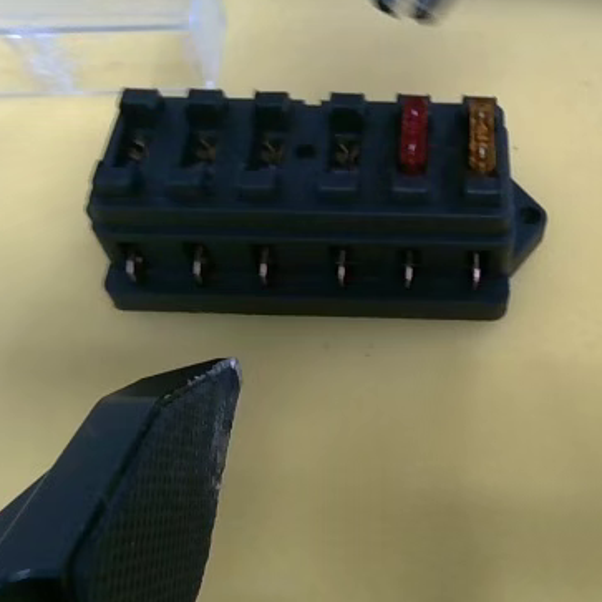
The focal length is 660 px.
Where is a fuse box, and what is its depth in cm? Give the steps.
Position in the image: (310, 206)
Edges: (88, 198), (543, 210)
Size in the image = sqrt((543 - 88)**2 + (210 - 198)**2) = 455 px
True size ~ 10.2 cm
Distance from the camera = focal length * true size / size in the image = 660 * 10.2 / 455 = 14.8 cm
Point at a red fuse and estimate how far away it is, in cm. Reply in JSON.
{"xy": [413, 135], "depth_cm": 13.9}
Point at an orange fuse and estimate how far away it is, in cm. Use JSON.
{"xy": [480, 135], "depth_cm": 13.8}
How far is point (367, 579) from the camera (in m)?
0.123
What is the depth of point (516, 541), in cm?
12.5
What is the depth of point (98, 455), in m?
0.066
